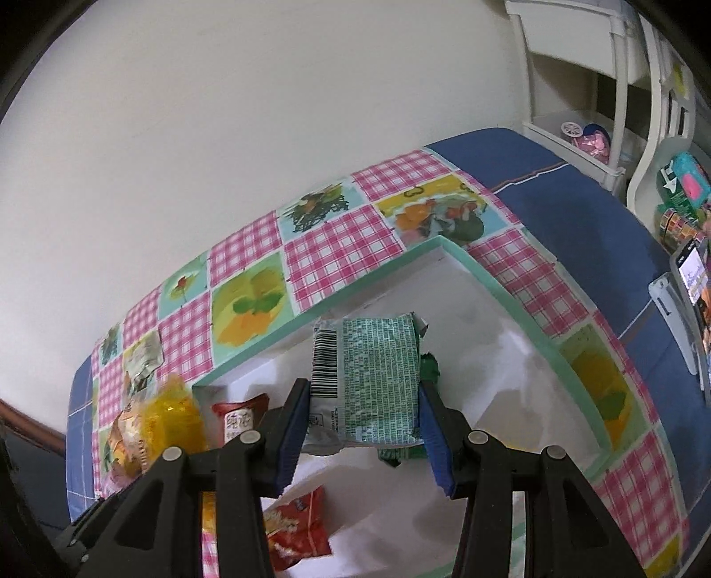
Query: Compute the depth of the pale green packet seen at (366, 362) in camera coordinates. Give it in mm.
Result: The distance between the lens and the pale green packet seen at (366, 362) is 118 mm.
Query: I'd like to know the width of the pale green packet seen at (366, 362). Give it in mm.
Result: The real width of the pale green packet seen at (366, 362) is roughly 46 mm.
